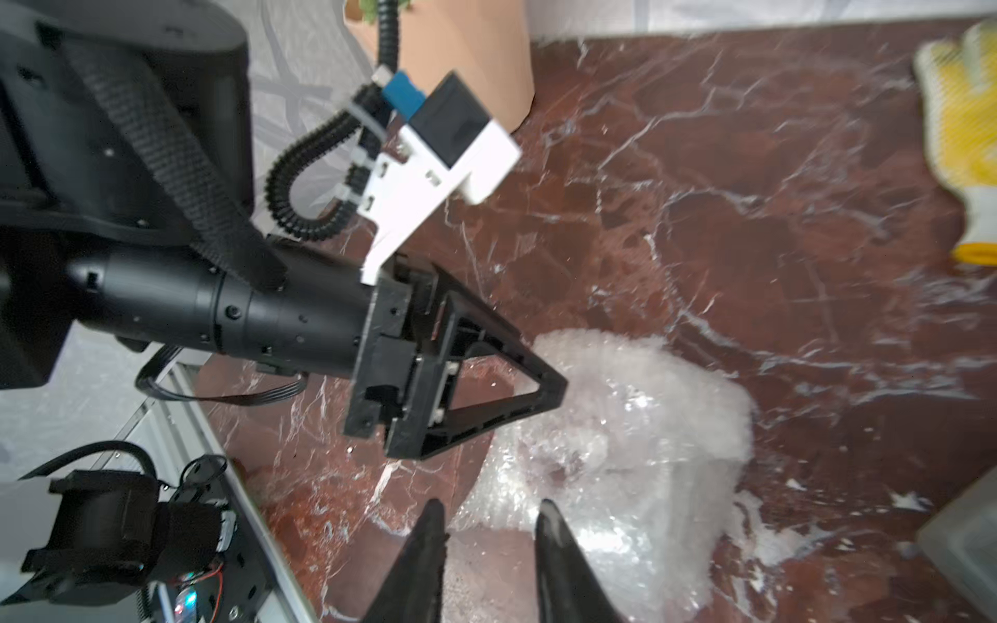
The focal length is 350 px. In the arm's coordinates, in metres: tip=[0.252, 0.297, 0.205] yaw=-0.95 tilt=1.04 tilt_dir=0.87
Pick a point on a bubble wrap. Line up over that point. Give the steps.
Bubble wrap: pixel (638, 455)
Going straight down, the gripper lands at: (597, 525)
Gap right in the picture ≈ 0.039 m
Gap up in the picture ≈ 0.029 m
Picture right, in the arm's axes = (cos(yaw), sin(yaw)) = (cos(-0.95), sin(-0.95)) = (0.582, -0.813)
Picture up, in the arm's axes = (-sin(yaw), cos(yaw)) = (0.813, 0.582)
Move = gap right × picture right + gap up × picture up = 0.039 × (0.582, -0.813) + 0.029 × (0.813, 0.582) = (0.046, -0.015) m
Goal = tip + move = (0.252, 0.297) + (0.046, -0.015) = (0.298, 0.282) m
Length of the move = √(0.046² + (-0.015)²) = 0.048 m
Lined up before the move (within 0.02 m)? 0.048 ≥ 0.02, so no
